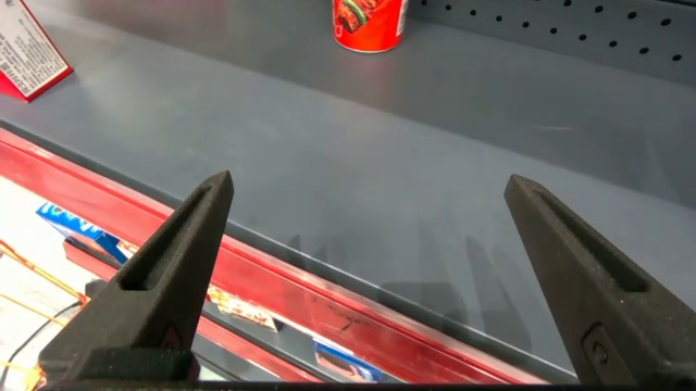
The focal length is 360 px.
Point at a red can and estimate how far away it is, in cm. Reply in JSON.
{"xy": [368, 20], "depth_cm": 33.8}
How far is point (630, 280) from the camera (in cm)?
8.0
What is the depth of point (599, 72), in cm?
33.7
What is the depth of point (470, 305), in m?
0.200
